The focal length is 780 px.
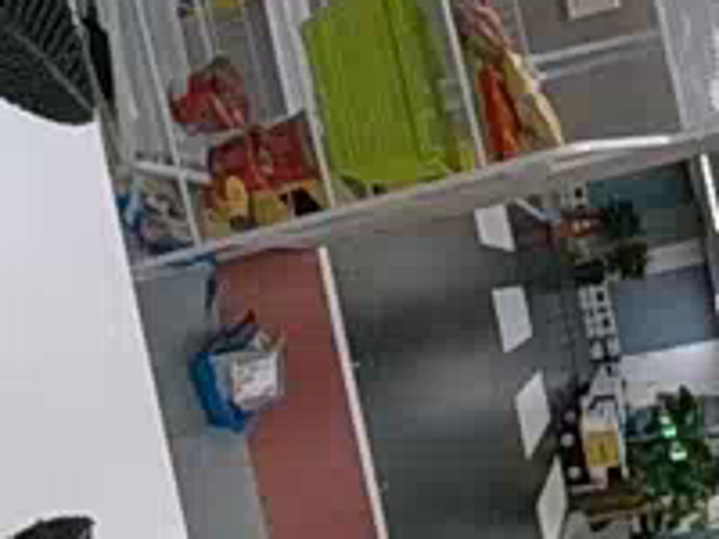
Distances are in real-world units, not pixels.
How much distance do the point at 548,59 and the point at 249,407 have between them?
116.1 centimetres

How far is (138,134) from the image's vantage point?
176.7 centimetres

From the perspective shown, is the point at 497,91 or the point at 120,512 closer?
the point at 120,512

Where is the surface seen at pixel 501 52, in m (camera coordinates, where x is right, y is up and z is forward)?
(0.235, 0.356, 1.292)

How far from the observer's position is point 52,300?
45.4cm

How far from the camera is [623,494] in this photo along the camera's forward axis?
27.083 feet

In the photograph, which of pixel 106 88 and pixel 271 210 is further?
pixel 271 210

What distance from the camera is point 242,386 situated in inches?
80.92

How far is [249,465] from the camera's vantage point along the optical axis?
2197mm

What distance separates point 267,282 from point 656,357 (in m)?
9.576

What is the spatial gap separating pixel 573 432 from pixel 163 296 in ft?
24.762

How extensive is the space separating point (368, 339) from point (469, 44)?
7.240ft

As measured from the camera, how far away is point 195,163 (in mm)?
1562

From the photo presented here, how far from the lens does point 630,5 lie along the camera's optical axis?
1.872m

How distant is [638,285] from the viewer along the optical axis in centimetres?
1106.1

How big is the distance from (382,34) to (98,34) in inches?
28.41

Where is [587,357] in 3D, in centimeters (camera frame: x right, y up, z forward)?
(336.8, -130.4, 1124.7)

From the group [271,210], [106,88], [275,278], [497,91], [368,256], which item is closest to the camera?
[497,91]

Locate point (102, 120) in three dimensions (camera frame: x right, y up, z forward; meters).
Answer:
(-0.538, 0.311, 1.693)

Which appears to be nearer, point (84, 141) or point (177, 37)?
point (84, 141)

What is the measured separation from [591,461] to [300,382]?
6533mm

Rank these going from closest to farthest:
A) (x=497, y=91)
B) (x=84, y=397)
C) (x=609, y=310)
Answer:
1. (x=84, y=397)
2. (x=497, y=91)
3. (x=609, y=310)

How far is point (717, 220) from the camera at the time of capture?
997.1 cm
